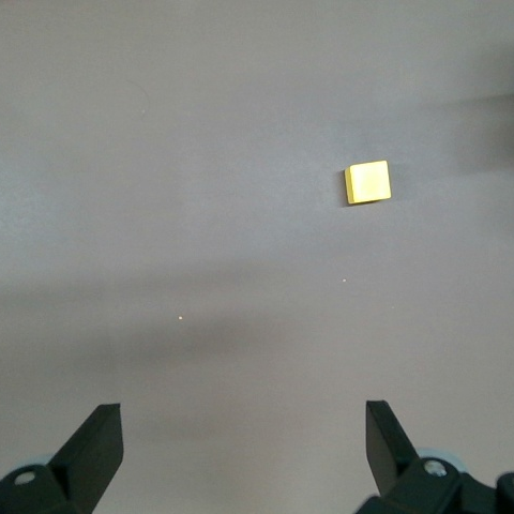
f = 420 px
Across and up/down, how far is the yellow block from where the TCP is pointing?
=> 14.1 centimetres to the right, 11.6 centimetres up.
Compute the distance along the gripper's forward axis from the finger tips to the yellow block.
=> 39.4 centimetres.
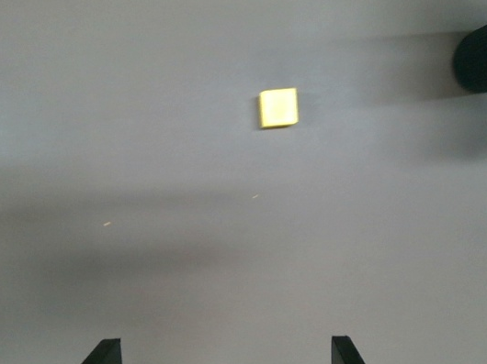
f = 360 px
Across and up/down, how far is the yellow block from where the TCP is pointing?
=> 5.7 centimetres to the right, 16.5 centimetres up.
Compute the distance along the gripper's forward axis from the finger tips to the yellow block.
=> 37.0 centimetres.
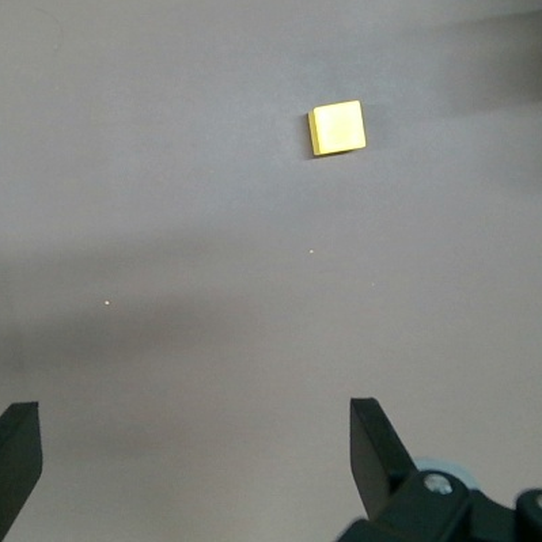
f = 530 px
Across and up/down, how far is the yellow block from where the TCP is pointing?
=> 12.7 centimetres to the right, 11.2 centimetres up.
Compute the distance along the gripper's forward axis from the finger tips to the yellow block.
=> 40.2 centimetres.
